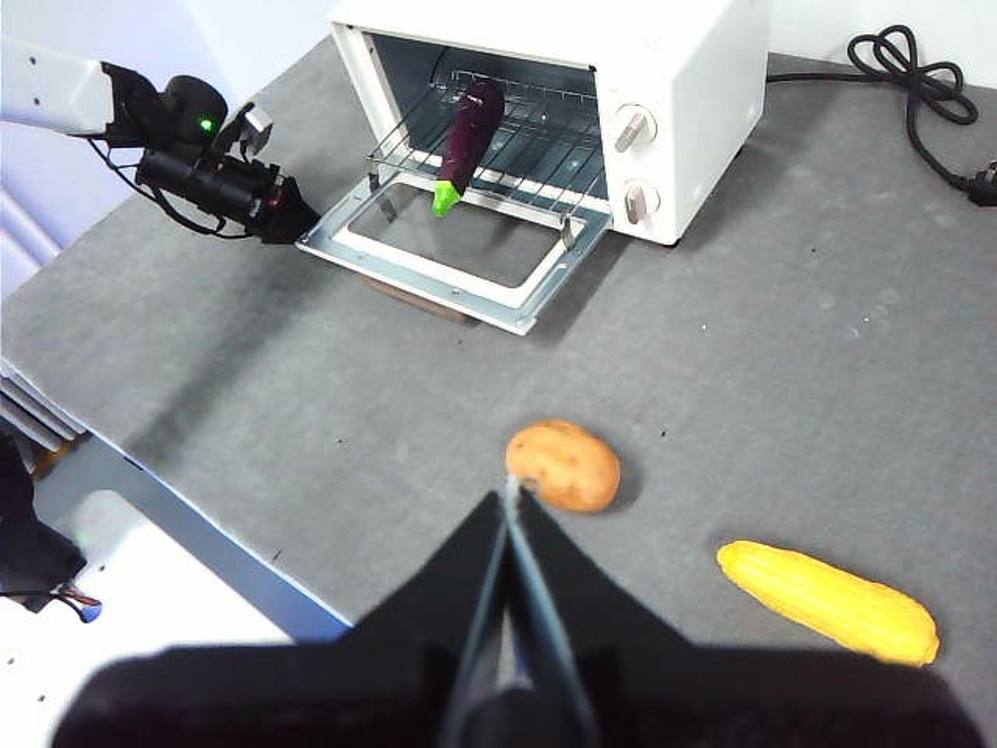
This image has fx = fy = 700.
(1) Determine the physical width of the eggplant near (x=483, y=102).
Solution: approximately 3.8cm
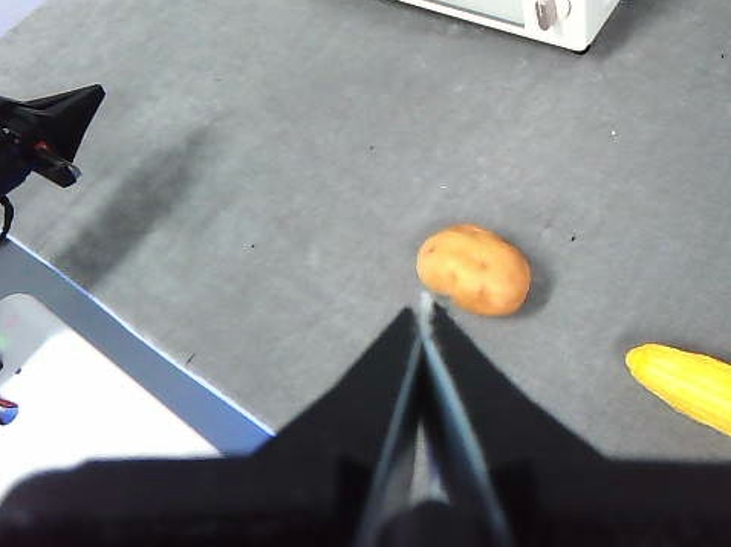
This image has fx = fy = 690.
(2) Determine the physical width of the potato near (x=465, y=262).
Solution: approximately 6.0cm
